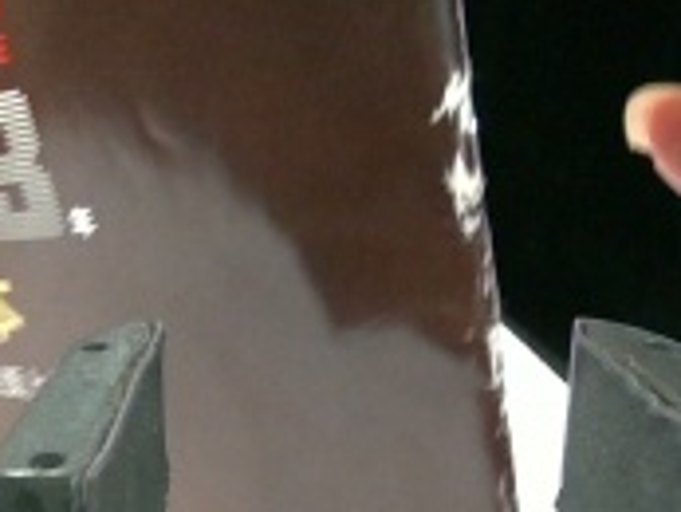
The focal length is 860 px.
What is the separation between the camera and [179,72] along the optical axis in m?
0.124

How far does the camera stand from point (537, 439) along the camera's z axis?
443 mm

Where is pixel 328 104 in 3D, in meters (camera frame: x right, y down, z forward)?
(-0.002, -0.020, 0.116)

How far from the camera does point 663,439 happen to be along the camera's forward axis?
8.1cm

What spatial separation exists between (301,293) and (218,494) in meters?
0.041

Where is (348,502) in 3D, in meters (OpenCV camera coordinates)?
(0.001, 0.038, 0.130)

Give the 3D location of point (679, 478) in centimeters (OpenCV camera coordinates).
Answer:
(3.1, 2.1, 7.8)

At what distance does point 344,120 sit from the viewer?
0.379 feet

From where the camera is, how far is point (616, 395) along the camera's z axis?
9.1 cm

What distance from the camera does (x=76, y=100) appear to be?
13.3 cm

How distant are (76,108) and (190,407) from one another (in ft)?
0.169

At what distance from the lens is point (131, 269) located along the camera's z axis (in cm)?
13.8

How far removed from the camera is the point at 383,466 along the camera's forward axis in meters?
0.126

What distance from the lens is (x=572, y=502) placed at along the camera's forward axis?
116 millimetres
